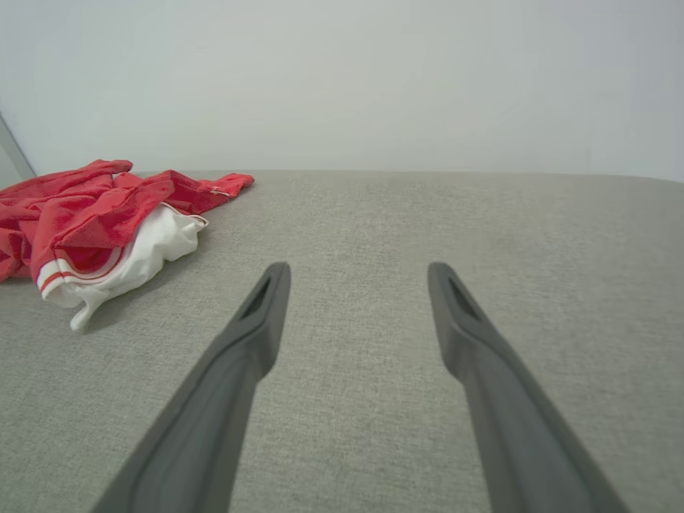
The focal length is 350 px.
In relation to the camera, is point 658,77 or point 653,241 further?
point 658,77

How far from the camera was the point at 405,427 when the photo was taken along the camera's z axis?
0.183 m

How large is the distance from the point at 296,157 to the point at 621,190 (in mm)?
506

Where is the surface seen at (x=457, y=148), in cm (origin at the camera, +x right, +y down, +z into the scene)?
(19.7, -18.4, 58.5)

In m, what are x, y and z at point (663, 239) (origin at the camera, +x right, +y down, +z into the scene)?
(0.280, -0.015, 0.288)

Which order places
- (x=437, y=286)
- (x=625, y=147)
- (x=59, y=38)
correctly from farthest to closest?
(x=59, y=38)
(x=625, y=147)
(x=437, y=286)

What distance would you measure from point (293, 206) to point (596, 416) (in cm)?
30.6

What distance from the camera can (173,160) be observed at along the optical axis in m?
0.730

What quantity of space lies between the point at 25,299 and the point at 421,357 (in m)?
0.321

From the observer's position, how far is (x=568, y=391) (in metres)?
0.188

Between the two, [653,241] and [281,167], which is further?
[281,167]

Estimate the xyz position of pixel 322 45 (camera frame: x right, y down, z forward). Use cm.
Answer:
(-3.1, -33.5, 55.0)

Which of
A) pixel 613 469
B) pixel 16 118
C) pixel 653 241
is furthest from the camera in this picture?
pixel 16 118

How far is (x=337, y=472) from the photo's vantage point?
6.74 inches

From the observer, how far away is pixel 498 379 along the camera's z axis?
70 mm

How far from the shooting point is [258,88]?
0.610 m

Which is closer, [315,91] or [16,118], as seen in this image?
[315,91]

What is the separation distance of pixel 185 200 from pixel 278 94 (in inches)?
13.35

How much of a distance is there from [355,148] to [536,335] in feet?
1.600

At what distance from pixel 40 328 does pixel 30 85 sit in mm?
734

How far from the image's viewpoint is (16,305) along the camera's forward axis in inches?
11.26

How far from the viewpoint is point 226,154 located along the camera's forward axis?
0.696 m

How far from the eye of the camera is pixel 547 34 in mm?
473
